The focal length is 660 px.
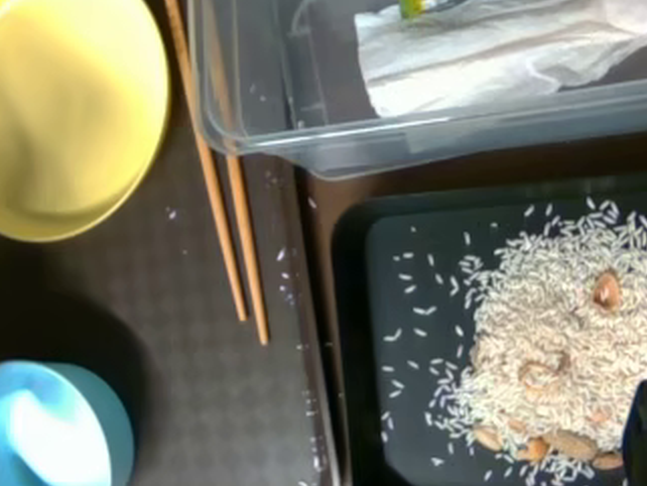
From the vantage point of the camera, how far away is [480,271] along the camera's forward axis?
35.7 cm

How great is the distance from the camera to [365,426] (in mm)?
372

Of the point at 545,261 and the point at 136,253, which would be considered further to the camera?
the point at 136,253

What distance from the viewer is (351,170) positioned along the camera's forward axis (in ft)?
1.184

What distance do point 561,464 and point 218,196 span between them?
238 mm

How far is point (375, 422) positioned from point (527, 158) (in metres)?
0.166

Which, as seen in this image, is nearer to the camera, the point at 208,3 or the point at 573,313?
the point at 208,3

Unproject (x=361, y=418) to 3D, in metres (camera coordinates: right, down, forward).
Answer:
(0.021, 0.097, 0.372)

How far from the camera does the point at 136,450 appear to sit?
0.415 metres

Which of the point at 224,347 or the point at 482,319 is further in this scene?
the point at 224,347

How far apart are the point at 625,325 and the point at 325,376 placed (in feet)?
0.527

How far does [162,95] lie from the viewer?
0.397 metres

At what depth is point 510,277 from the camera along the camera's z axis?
1.158ft

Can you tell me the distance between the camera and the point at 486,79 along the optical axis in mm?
320

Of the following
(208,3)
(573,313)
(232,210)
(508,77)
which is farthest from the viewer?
(232,210)

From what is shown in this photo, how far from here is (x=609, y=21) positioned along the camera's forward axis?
0.308m

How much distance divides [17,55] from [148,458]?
0.921 ft

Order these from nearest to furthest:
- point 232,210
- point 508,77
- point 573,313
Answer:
point 508,77, point 573,313, point 232,210

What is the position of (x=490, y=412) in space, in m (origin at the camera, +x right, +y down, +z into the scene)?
(0.088, 0.089, 0.358)

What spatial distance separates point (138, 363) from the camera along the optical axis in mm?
413

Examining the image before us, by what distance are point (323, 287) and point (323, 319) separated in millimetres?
18

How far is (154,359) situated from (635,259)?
0.921 ft

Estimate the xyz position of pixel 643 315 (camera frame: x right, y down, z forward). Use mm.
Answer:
(160, 36, 336)
